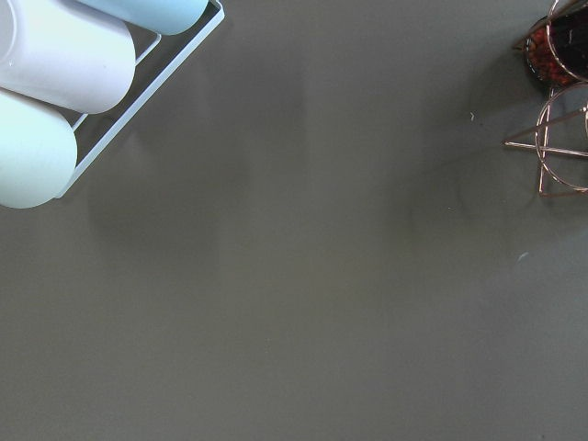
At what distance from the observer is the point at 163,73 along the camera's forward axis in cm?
37.7

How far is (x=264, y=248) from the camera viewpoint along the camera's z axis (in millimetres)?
388

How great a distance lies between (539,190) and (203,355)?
1.129ft

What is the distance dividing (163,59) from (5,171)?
182 millimetres

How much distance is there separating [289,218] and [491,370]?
0.765 ft

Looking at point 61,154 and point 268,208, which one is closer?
point 61,154

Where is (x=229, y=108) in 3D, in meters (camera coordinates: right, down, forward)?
(-0.059, -0.104, 0.389)

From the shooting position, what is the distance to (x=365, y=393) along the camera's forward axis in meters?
0.390

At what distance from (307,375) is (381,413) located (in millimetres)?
77

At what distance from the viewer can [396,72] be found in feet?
1.293

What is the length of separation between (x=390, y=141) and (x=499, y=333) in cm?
20.4

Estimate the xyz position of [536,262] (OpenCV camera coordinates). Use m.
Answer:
(0.225, 0.037, 0.397)

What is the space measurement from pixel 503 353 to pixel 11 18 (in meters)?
0.447

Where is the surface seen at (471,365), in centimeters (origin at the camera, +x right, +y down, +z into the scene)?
(16.3, 13.1, 39.4)

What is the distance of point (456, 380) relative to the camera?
39.3 centimetres

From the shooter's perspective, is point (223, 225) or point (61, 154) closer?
point (61, 154)

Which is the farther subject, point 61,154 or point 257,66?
point 257,66

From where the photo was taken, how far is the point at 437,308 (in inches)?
15.48

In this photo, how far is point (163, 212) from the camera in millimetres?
385

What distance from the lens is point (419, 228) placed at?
394 millimetres

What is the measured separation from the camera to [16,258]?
0.380 meters
